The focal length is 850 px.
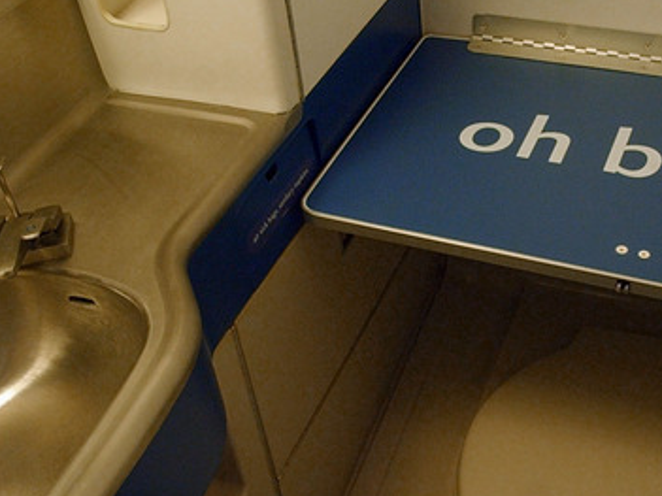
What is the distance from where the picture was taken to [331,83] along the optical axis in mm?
1166

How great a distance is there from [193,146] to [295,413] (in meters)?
0.42

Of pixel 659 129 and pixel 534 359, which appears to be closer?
pixel 659 129

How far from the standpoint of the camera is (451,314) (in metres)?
1.73

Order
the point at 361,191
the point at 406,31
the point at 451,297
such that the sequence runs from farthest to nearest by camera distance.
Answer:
the point at 451,297, the point at 406,31, the point at 361,191

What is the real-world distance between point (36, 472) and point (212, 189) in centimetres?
35

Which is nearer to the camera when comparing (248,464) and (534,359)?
(248,464)

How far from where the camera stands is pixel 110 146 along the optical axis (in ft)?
3.64

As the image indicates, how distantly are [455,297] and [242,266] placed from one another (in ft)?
2.70

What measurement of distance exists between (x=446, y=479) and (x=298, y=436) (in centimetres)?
33

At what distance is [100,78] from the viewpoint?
1.20 m

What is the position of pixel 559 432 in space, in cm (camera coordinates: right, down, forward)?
(35, 28, 128)

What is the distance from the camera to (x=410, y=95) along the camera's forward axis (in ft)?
4.23

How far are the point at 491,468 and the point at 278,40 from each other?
0.69 metres

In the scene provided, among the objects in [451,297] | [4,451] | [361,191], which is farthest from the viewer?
[451,297]

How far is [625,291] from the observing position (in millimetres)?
952

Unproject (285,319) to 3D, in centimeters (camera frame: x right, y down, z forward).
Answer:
(-6, 10, 117)

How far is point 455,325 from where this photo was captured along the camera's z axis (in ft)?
5.59

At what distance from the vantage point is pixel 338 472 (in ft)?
4.72

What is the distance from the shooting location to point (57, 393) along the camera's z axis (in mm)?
971

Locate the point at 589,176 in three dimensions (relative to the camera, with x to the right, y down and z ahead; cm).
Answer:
(33, -9, 107)

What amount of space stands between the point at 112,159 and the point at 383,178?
35 centimetres
